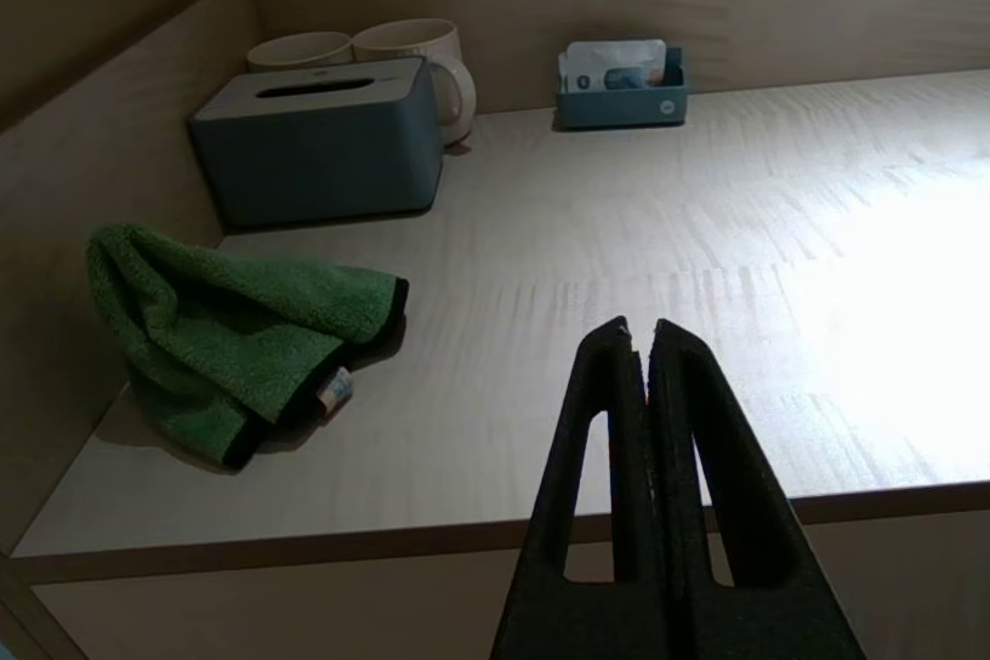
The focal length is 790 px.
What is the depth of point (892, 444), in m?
0.38
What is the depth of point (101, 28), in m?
0.49
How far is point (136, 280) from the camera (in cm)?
39.4
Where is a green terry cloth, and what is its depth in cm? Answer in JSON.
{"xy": [242, 328], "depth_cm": 42.2}
